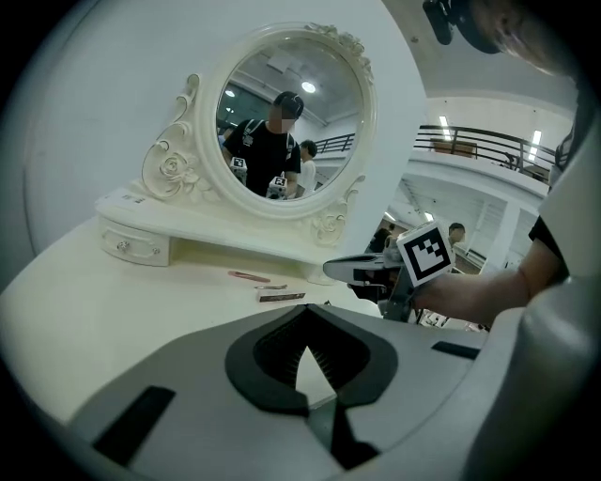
Depth estimate for the surface at (361, 279), please. Answer in cm. Format: JSON
Answer:
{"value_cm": 20.0}
Depth estimate for the dark stick seen at (281, 296), please. Answer in cm. Format: JSON
Answer:
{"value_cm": 31.8}
Depth estimate for the pink stick seen at (249, 277), please. Answer in cm. Format: JSON
Answer:
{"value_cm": 34.5}
Depth estimate for the surface at (324, 293), please. Answer in cm. Format: JSON
Answer:
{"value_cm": 43.3}
Depth estimate for the surface at (171, 209), please. Answer in cm. Format: JSON
Answer:
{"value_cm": 26.8}
